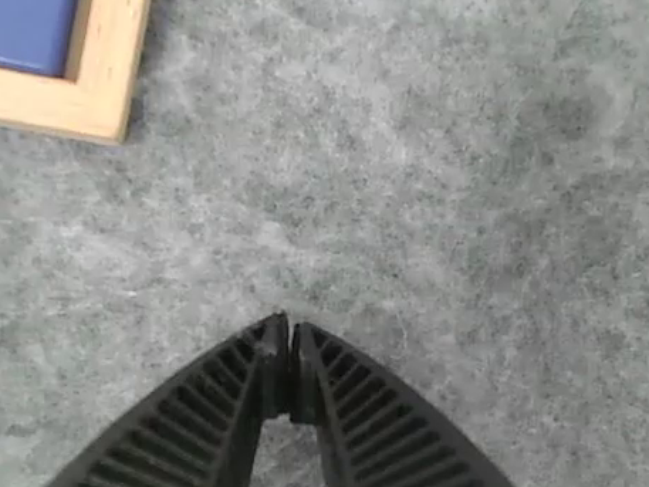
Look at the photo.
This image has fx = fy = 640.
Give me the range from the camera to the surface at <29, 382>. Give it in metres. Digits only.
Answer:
0.128
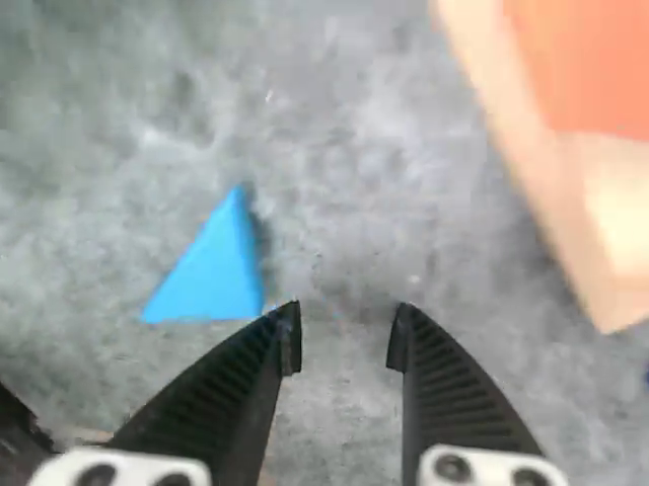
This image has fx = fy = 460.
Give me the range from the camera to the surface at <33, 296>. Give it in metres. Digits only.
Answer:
0.136
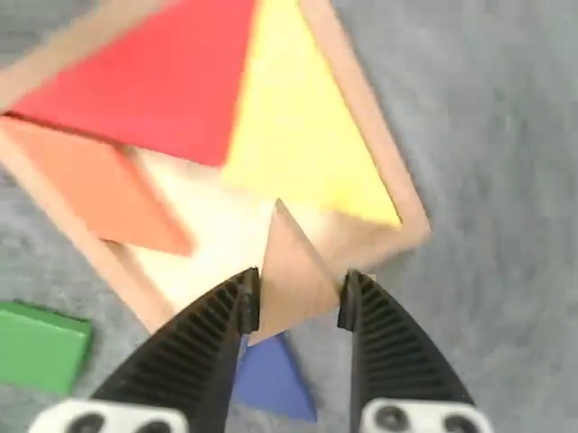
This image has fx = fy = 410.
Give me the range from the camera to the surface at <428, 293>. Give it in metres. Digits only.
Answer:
0.192
